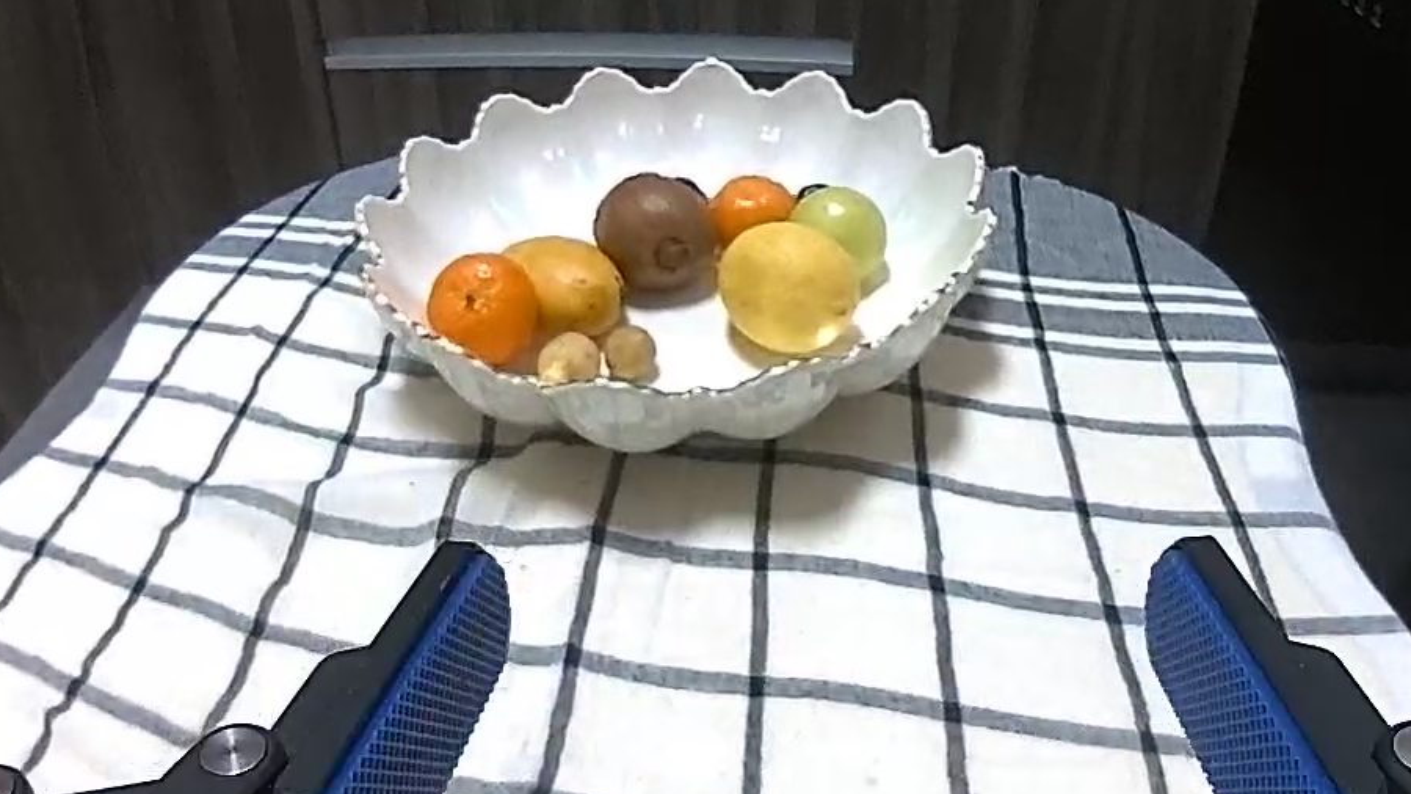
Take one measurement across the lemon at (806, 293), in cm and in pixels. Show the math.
Actual size ~ 6.0 cm
Edge pixels: (718, 272), (856, 305)
Size in pixels = sqrt((856 - 718)**2 + (305 - 272)**2) = 142 px
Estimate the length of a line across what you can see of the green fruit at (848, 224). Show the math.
Actual size ~ 4.6 cm
Edge pixels: (811, 191), (885, 257)
Size in pixels = sqrt((885 - 811)**2 + (257 - 191)**2) = 99 px
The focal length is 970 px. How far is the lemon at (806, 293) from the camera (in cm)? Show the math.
Distance from the camera = focal length * actual size / size in pixels = 970 * 6.0 / 142 = 41.0 cm
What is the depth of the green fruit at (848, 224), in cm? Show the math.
Distance from the camera = focal length * actual size / size in pixels = 970 * 4.6 / 99 = 45.1 cm
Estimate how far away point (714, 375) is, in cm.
40.5
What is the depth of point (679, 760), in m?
0.259
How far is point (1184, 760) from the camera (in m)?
0.259
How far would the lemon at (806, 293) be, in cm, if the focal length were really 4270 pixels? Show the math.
Distance from the camera = focal length * actual size / size in pixels = 4270 * 6.0 / 142 = 180.4 cm
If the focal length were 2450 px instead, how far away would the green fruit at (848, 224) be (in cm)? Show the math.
Distance from the camera = focal length * actual size / size in pixels = 2450 * 4.6 / 99 = 113.8 cm
